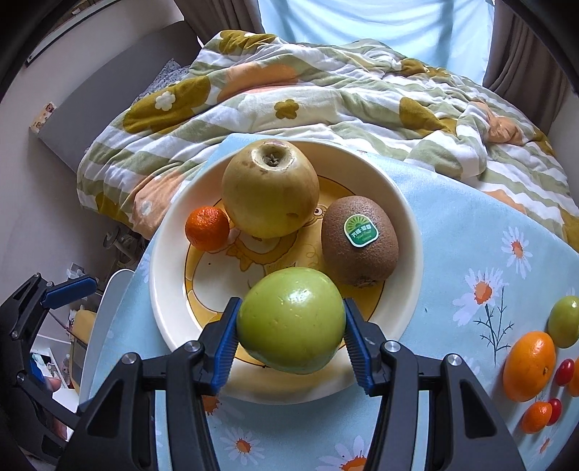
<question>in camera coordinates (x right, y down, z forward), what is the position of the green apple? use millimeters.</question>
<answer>1, 30, 88</answer>
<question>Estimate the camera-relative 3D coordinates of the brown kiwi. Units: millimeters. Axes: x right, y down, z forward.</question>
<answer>39, -4, 123</answer>
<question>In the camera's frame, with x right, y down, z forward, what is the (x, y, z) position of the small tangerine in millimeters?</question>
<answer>-61, -15, 157</answer>
